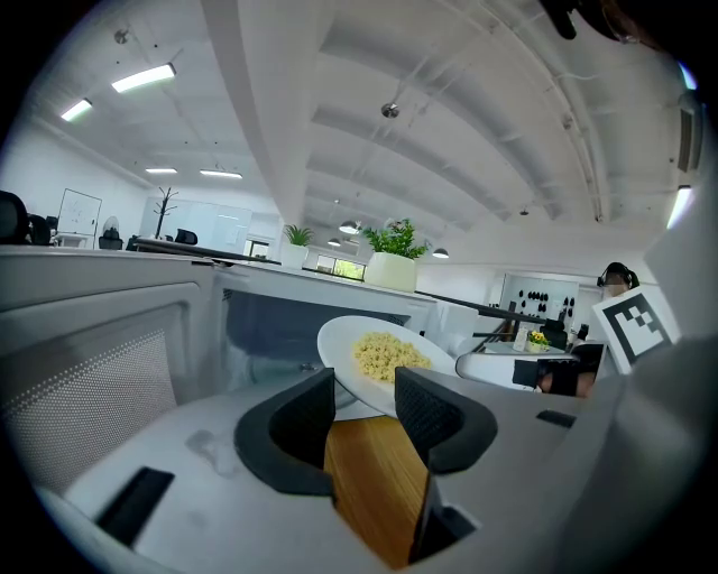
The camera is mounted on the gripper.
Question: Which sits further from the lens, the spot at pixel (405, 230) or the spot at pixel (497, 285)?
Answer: The spot at pixel (497, 285) is further.

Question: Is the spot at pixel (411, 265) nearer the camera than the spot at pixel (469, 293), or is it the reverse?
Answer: The spot at pixel (411, 265) is closer to the camera.

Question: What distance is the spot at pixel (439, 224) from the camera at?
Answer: The spot at pixel (439, 224) sits about 5.12 m away.

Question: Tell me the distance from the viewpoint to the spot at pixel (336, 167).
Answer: Somewhere near 3.48 m.

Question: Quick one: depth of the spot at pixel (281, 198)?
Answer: Maybe 2.76 m.

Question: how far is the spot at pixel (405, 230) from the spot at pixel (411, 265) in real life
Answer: Straight line: 0.09 m.

